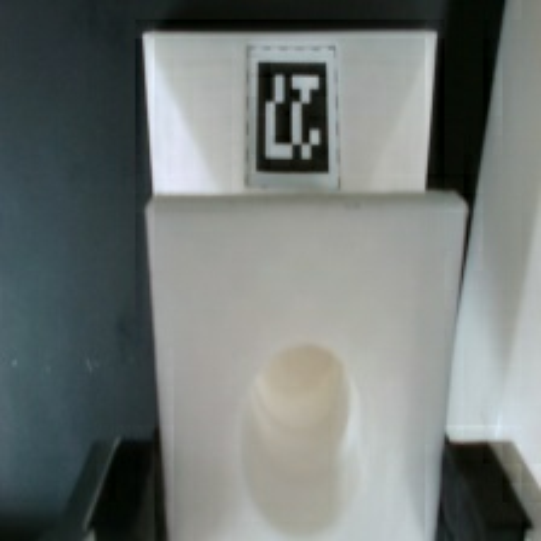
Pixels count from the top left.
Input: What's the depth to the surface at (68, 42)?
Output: about 0.120 m
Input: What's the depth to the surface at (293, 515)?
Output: about 0.081 m
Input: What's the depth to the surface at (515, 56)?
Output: about 0.118 m
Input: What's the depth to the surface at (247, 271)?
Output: about 0.069 m
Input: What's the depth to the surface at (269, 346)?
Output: about 0.072 m
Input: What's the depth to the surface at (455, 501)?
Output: about 0.076 m
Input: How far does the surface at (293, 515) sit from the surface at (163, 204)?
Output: about 0.045 m
